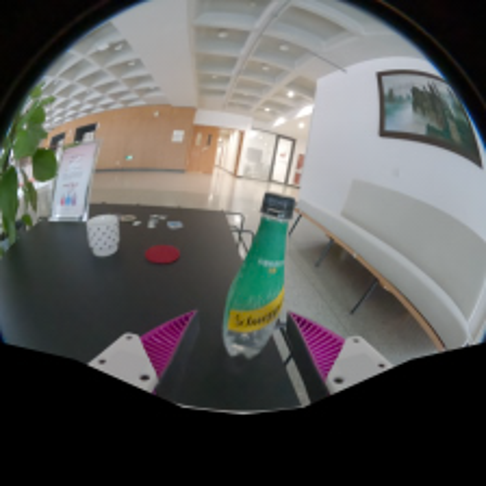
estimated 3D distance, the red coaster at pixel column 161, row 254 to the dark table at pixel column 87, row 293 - 221 mm.
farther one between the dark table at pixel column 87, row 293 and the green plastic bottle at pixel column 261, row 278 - The dark table.
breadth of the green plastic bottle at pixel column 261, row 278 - 47 mm.
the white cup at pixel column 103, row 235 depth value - 350 mm.
